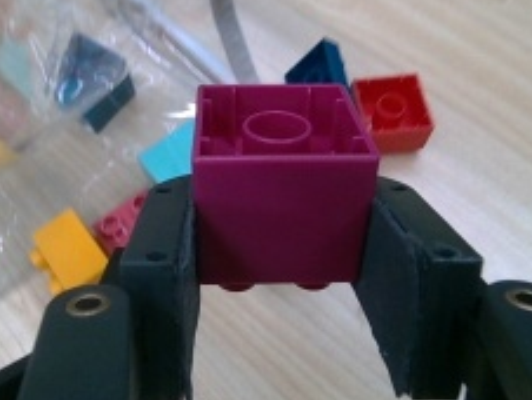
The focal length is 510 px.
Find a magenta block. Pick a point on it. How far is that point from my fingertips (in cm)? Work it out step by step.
Where the fingertips would meet: at (272, 209), depth ≈ 11.2 cm
Magenta block: at (286, 154), depth ≈ 9.3 cm
Ahead = object depth - fingertip depth = 9.3 - 11.2 = -1.9 cm
Right of the fingertips ≈ 0.1 cm
Down from the fingertips ≈ -1.1 cm
Distance = √(ahead² + right² + down²) = √((-1.9)² + 0.1² + (-1.1)²) = 2.2 cm
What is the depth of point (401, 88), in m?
0.242
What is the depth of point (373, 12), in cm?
29.0
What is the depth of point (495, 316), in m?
0.066
